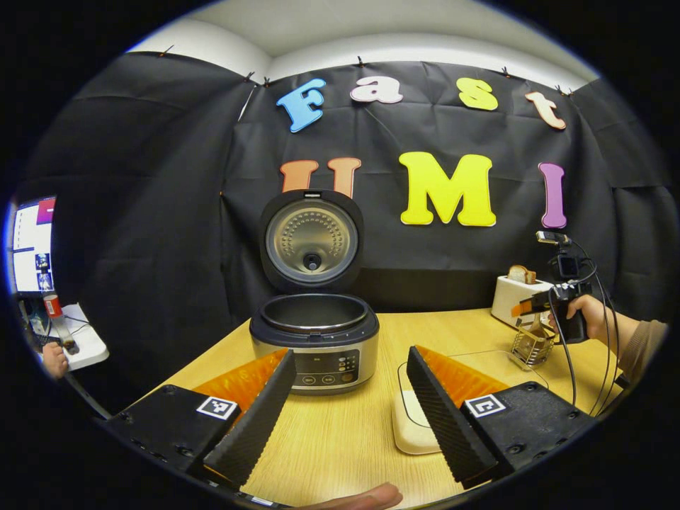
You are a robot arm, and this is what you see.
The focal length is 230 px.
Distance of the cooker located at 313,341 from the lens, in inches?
about 10.8in
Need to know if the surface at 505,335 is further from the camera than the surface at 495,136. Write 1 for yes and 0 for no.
0
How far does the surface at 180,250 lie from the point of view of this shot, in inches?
about 27.3in
